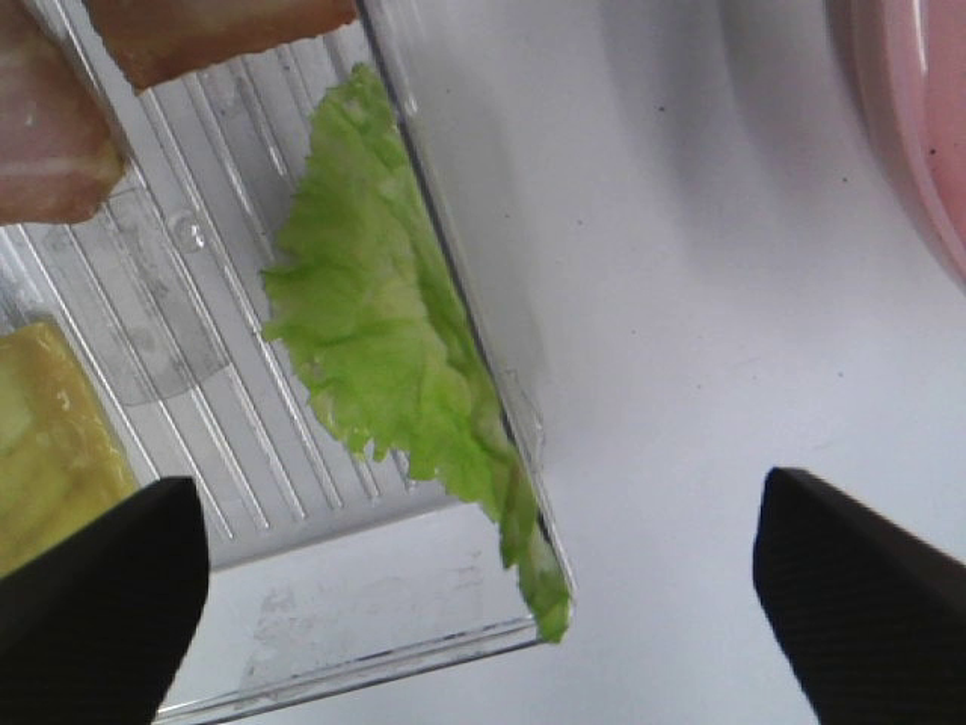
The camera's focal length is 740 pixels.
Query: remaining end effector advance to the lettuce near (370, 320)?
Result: 0.061 m
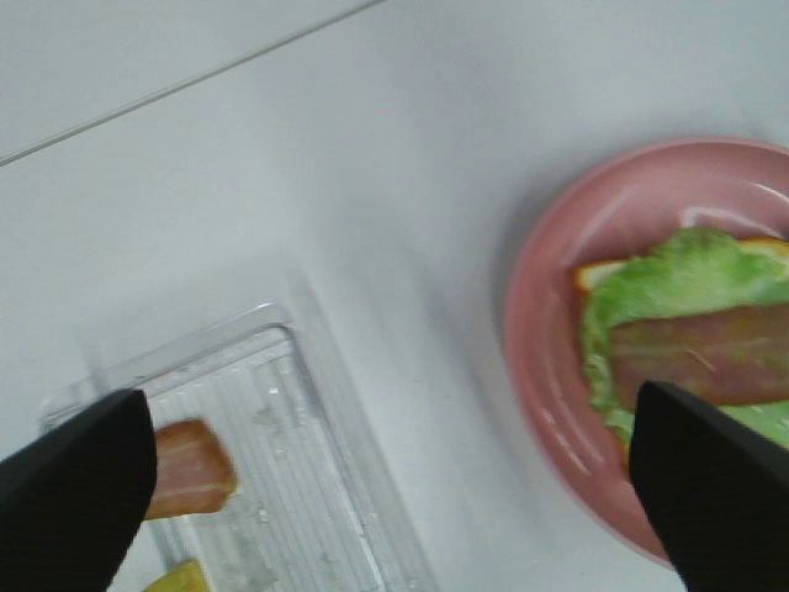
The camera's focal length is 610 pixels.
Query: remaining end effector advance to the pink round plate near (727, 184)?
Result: 0.207 m
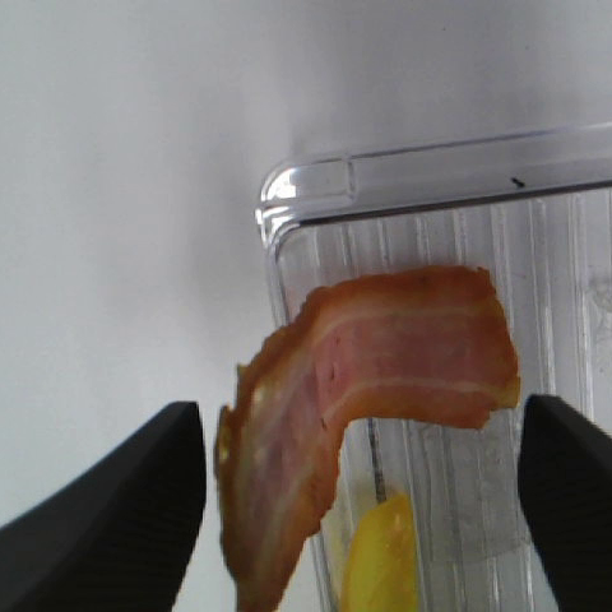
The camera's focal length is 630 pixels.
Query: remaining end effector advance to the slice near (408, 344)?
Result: 0.064 m
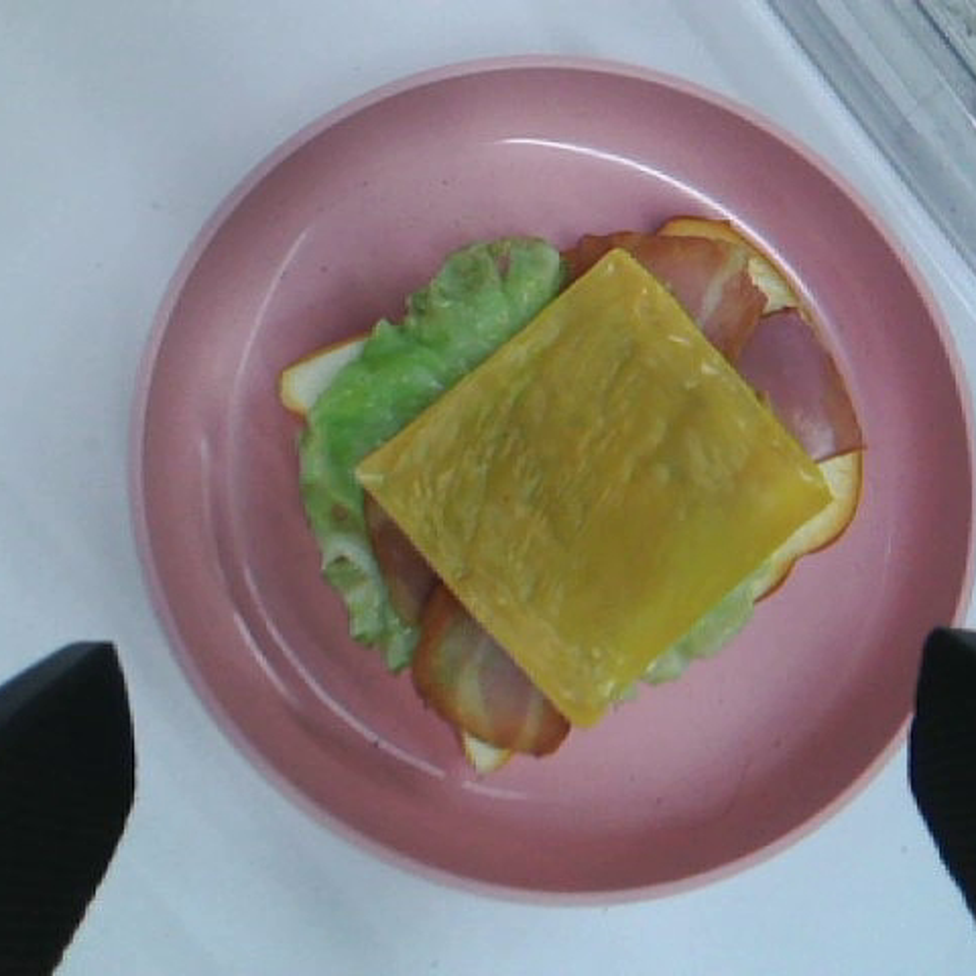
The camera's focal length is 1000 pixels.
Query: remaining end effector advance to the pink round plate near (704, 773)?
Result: 0.111 m
